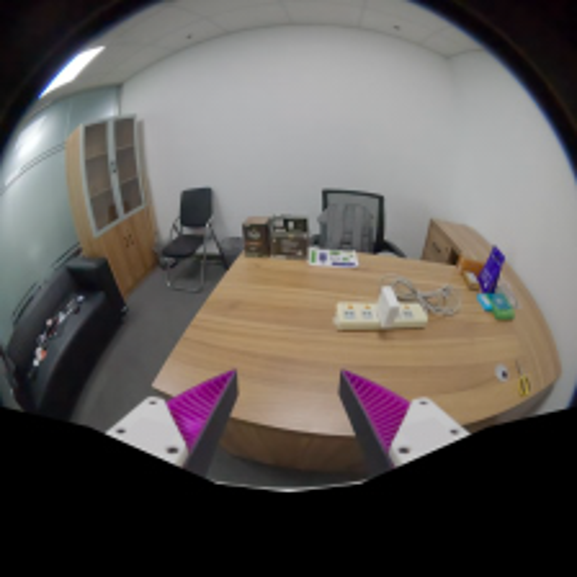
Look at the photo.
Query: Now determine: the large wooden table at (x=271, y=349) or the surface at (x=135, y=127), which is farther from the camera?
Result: surface at (x=135, y=127)
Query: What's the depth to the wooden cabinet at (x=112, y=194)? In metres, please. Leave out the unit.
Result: 1.38
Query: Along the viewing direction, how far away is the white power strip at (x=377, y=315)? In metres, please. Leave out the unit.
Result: 0.56
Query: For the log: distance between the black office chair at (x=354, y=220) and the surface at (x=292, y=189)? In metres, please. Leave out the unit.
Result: 0.80
